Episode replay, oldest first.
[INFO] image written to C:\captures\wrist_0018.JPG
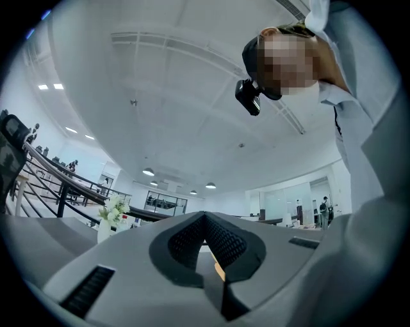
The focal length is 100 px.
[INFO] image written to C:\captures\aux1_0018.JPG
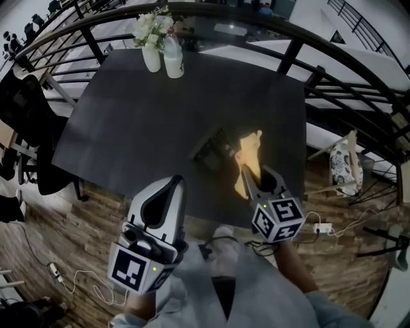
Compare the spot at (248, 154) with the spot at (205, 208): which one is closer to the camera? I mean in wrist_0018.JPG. the spot at (248, 154)
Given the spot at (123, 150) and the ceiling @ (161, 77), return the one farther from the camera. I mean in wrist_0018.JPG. the spot at (123, 150)
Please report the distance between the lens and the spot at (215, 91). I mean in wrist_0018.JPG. 6.4 feet
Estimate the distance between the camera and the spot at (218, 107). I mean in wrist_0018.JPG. 7.7 feet
